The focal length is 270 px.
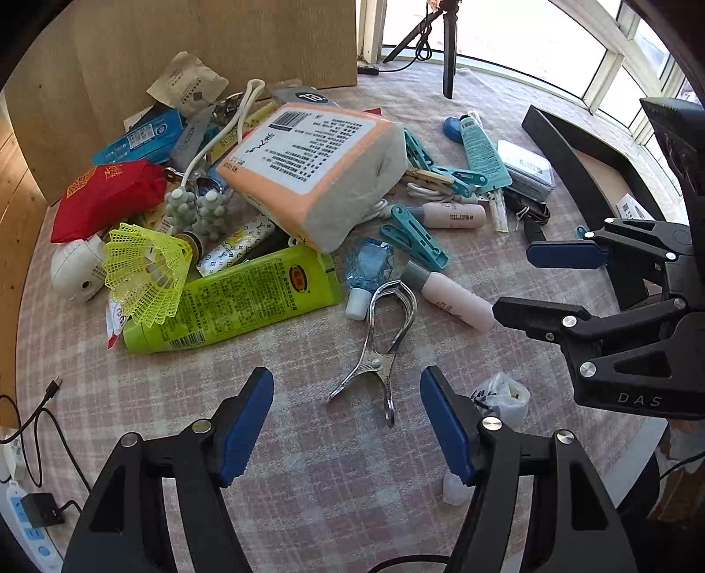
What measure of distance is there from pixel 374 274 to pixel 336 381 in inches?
2.82

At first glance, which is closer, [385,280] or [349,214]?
[349,214]

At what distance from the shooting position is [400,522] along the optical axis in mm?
123

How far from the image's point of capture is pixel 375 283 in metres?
0.173

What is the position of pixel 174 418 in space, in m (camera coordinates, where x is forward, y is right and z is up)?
(0.139, -0.116, -0.080)

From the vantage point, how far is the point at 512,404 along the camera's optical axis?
4.90 inches

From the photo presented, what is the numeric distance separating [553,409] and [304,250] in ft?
0.721

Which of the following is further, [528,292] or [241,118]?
[241,118]

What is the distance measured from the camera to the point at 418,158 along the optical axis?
0.208 m

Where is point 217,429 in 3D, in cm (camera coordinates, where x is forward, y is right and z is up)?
(7.0, -4.1, -4.1)

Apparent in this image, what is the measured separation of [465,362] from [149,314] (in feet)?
0.676

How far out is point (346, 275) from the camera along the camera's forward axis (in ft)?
0.566

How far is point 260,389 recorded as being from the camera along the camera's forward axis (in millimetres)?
99

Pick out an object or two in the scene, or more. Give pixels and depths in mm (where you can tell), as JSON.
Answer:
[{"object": "lime-green tube", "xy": [238, 300], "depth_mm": 159}, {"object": "neon-yellow mesh shuttlecock", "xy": [146, 273]}, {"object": "shiny silver metal clamp", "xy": [383, 334], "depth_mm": 171}]

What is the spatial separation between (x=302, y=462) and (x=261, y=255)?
0.137 meters

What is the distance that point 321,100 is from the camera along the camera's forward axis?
23.7 centimetres

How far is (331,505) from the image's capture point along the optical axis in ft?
0.415

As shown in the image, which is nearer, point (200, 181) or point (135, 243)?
point (135, 243)
